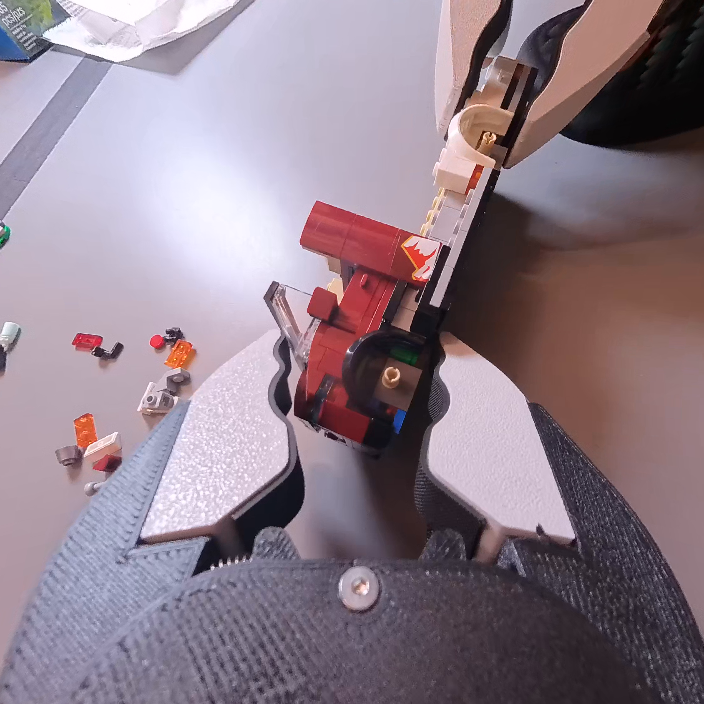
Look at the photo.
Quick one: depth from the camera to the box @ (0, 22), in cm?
36.7 centimetres, roughly.
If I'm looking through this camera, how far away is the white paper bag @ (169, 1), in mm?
Estimated at 330 millimetres.
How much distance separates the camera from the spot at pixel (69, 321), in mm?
Maybe 220 millimetres.
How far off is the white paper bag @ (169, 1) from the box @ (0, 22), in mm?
It's about 197 millimetres.
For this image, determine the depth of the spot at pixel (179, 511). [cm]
Somewhere near 6.4 centimetres.
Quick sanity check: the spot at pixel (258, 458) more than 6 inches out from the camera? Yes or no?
No
